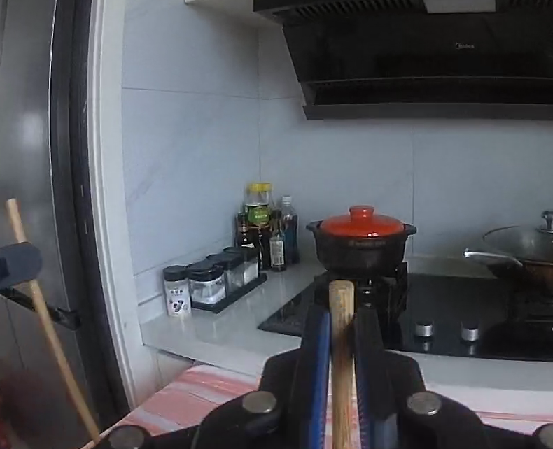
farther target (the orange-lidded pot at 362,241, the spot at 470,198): the spot at 470,198
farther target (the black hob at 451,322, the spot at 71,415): the spot at 71,415
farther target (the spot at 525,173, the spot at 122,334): the spot at 525,173
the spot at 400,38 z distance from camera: 91.3 centimetres
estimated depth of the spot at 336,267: 95.2 centimetres
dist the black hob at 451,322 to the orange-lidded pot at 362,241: 25.6 centimetres
